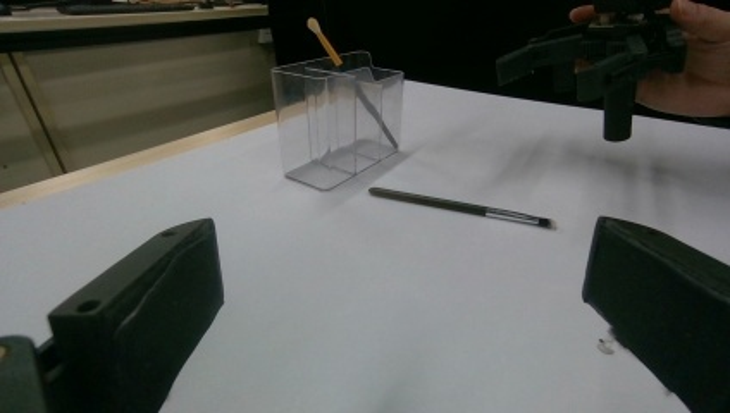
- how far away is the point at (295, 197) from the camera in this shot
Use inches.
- 12.9 inches.
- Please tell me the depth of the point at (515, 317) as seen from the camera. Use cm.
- 21.0 centimeters.
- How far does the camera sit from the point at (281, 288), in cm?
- 23.0 centimeters.
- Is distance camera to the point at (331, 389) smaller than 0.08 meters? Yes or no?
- No.
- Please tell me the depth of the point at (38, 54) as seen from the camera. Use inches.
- 43.4 inches.
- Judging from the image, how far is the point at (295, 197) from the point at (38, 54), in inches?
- 50.2 inches.
